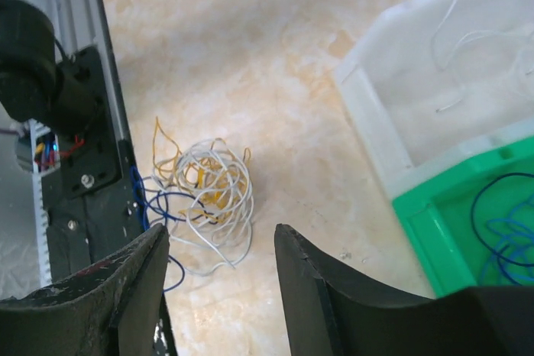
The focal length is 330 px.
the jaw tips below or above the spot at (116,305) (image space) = Above
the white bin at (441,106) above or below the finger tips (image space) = Above
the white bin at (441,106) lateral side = Right
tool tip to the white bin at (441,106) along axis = 148 millimetres
